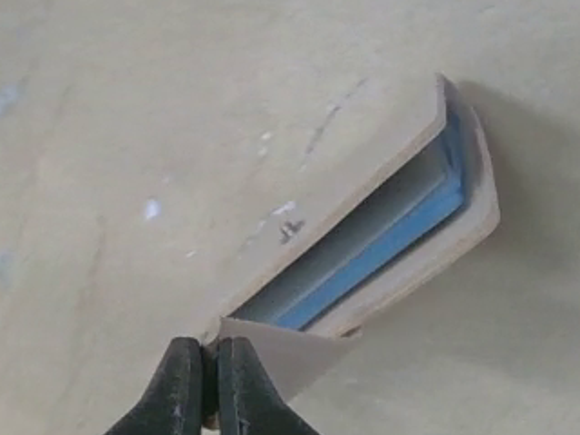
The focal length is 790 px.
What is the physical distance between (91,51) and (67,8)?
0.066 feet

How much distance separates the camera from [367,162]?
25.1 centimetres

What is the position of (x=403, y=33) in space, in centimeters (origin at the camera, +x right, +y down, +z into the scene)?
(3.3, -5.5, 24.4)

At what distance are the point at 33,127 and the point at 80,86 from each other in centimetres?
2.9

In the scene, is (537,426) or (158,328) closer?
(537,426)

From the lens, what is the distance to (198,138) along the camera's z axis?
0.913 feet

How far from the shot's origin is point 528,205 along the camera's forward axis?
0.761 ft

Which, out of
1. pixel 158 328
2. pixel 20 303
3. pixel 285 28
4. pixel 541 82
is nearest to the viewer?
pixel 541 82

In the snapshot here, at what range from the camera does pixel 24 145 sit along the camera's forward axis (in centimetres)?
31.5

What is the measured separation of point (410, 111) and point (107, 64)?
118 millimetres

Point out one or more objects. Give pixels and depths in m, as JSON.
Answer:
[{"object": "card holder", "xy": [417, 212], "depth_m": 0.233}]

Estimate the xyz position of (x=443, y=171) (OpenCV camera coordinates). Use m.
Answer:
(0.043, -0.013, 0.233)

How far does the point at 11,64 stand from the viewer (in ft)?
1.031

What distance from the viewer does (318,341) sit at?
0.241 meters

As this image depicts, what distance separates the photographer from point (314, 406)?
265mm

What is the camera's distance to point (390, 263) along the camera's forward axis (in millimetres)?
237

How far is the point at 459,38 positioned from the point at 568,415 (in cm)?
11.3

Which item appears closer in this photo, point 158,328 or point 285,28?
point 285,28
